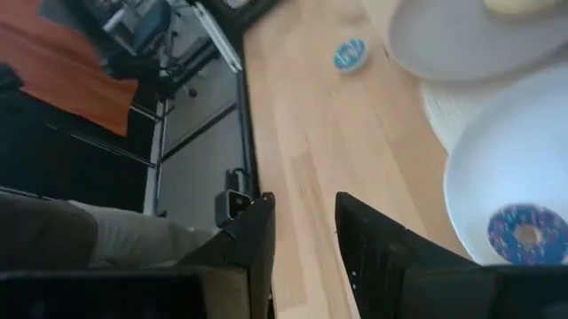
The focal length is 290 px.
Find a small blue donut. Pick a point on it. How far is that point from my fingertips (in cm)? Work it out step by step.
Where the fingertips would meet: at (310, 207), depth ≈ 10.9 cm
Small blue donut: at (350, 58), depth ≈ 38.6 cm
Forward = object depth - fingertip depth = 38.6 - 10.9 = 27.7 cm
Right of the fingertips ≈ 8.0 cm
Down from the fingertips ≈ -15.3 cm
Distance = √(forward² + right² + down²) = √(27.7² + 8.0² + (-15.3)²) = 32.6 cm
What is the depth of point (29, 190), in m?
1.759
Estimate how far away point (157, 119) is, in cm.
282.7
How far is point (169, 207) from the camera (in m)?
2.115
